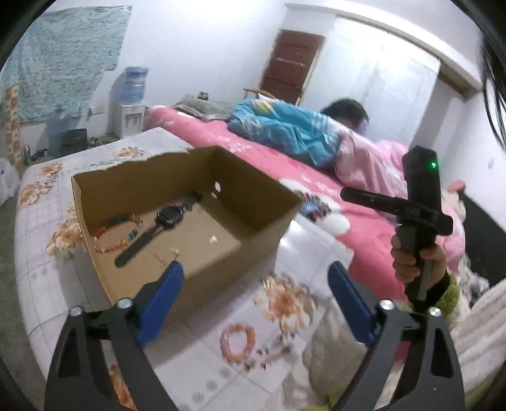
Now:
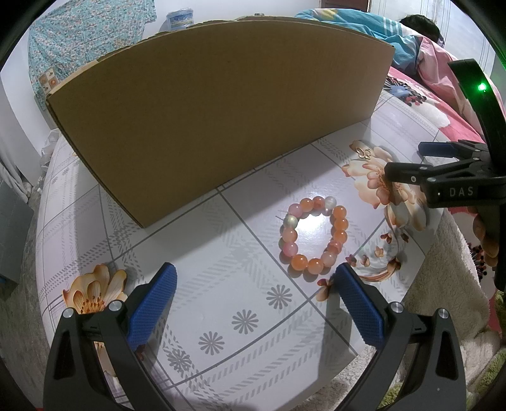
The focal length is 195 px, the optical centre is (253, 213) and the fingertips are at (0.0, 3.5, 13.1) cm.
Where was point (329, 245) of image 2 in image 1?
[246, 347]
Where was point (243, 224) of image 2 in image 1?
[199, 340]
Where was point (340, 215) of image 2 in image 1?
[251, 331]
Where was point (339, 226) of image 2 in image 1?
[251, 337]
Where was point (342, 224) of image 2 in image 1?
[252, 336]
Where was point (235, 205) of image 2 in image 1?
[193, 330]
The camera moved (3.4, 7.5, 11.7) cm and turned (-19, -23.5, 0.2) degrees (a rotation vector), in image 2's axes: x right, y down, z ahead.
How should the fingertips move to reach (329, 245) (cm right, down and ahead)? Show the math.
In image 1: (246, 347)
Lens distortion: too large to triangulate
Depth by eye ≈ 11.5 cm
Right of the camera ≈ 4.7 cm
Down from the camera ≈ 2.0 cm
From the fingertips = (right, down, depth) - fingertips = (4.7, 2.0, 11.5) - (0.0, 3.5, 13.1) = (4.7, -1.5, -1.6) cm
Is that point where the fingertips would close? no
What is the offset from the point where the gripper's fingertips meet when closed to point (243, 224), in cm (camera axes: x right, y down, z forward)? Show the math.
In image 1: (199, 340)
Lens distortion: too large to triangulate
Depth by eye ≈ 13.0 cm
Right of the camera = (x - centre x) * depth / focal length = (243 - 253) * 13.0 / 195 = -0.7 cm
Down from the camera = (y - centre y) * depth / focal length = (224 - 213) * 13.0 / 195 = 0.7 cm
From the fingertips = (right, down, depth) - fingertips = (-0.7, 0.7, 13.0) - (0.0, 3.5, 13.1) = (-0.7, -2.8, -0.1) cm
Is that point where the fingertips would close? no
